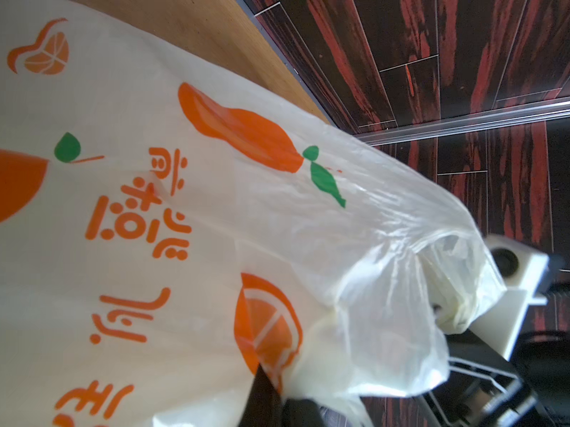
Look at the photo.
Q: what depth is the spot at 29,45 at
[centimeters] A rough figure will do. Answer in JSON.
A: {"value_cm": 13}
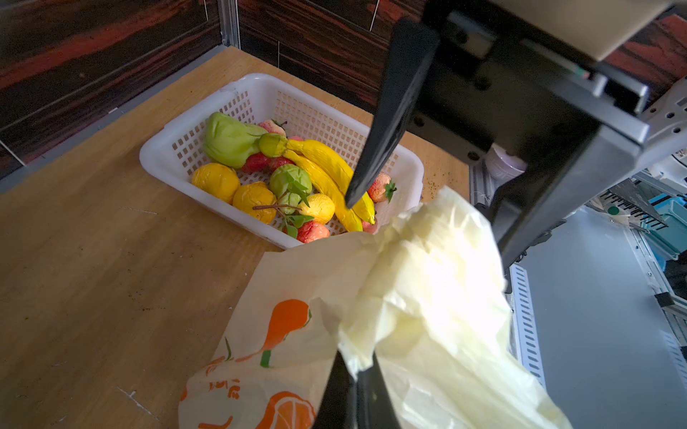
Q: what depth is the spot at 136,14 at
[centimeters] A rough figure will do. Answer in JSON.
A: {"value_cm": 42}
